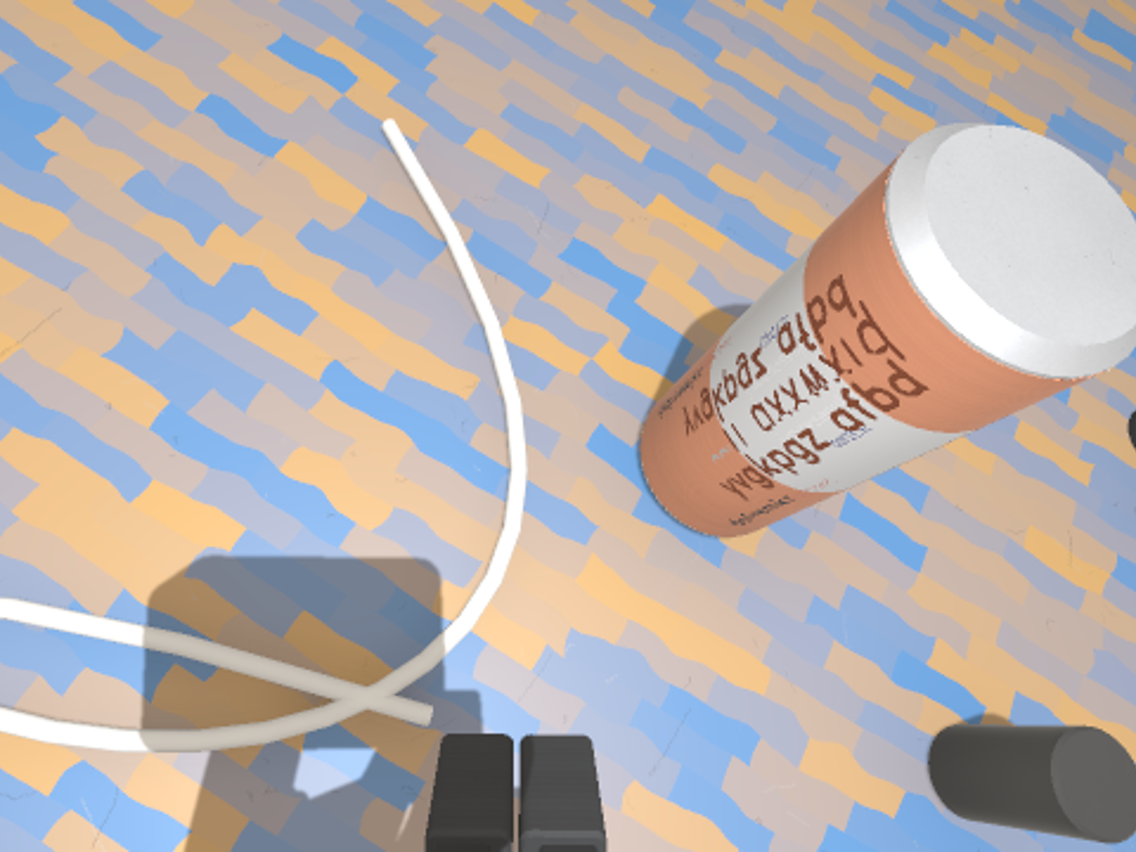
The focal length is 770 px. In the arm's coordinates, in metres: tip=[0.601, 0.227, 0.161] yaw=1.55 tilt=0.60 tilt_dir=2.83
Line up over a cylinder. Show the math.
Cylinder: at (1040, 779)
Going straight down, the gripper lands at: (435, 752)
Error right in the picture ≈ 0.150 m
Error up in the picture ≈ -0.004 m
Picture right, in the arm's axes = (cos(yaw), sin(yaw)) = (cos(1.55), sin(1.55)) = (0.021, 1.000)
Picture up, in the arm's axes = (-sin(yaw), cos(yaw)) = (-1.000, 0.021)
Move = error right · picture right + error up · picture up = 0.150 · (0.021, 1.000) + (-0.004) · (-1.000, 0.021) = (0.007, 0.150) m
Goal = tip + move = (0.601, 0.227) + (0.007, 0.150) = (0.608, 0.377) m
Length of the move = √(0.007² + 0.150²) = 0.150 m
Already lined up (within 0.02 m)? 0.150 ≥ 0.02, so no
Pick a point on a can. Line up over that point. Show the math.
Can: at (905, 330)
Going straight down, the gripper lands at: (435, 752)
Error right in the picture ≈ 0.066 m
Error up in the picture ≈ 0.073 m
Picture right, in the arm's axes = (cos(yaw), sin(yaw)) = (cos(1.55), sin(1.55)) = (0.021, 1.000)
Picture up, in the arm's axes = (-sin(yaw), cos(yaw)) = (-1.000, 0.021)
Move = error right · picture right + error up · picture up = 0.066 · (0.021, 1.000) + 0.073 · (-1.000, 0.021) = (-0.072, 0.068) m
Goal = tip + move = (0.601, 0.227) + (-0.072, 0.068) = (0.529, 0.295) m
Length of the move = √((-0.072)² + 0.068²) = 0.099 m
Already lined up (within 0.02 m)? 0.099 ≥ 0.02, so no
